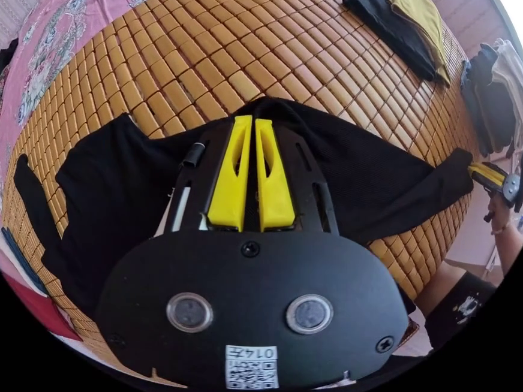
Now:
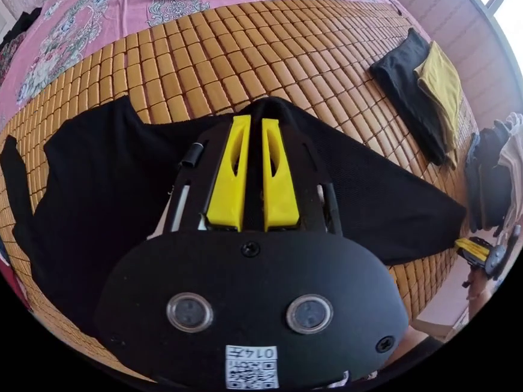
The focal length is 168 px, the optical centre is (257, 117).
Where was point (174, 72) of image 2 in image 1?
[165, 34]
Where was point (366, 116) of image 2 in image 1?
[347, 40]
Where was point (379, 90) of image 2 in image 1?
[356, 19]
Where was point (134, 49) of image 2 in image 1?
[123, 28]
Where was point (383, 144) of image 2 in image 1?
[370, 63]
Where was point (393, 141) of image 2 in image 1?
[380, 60]
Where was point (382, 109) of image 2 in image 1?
[363, 34]
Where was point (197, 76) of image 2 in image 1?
[187, 32]
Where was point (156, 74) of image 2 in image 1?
[149, 40]
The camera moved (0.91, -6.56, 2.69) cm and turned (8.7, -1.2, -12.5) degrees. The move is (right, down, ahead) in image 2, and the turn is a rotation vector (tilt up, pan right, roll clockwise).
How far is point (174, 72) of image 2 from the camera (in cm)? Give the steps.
Match in image 1: (165, 34)
Lens distortion: too large to triangulate
Estimated depth: about 25.6 cm
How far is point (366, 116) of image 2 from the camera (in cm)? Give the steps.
Match in image 1: (347, 40)
Lens distortion: too large to triangulate
Estimated depth: about 28.0 cm
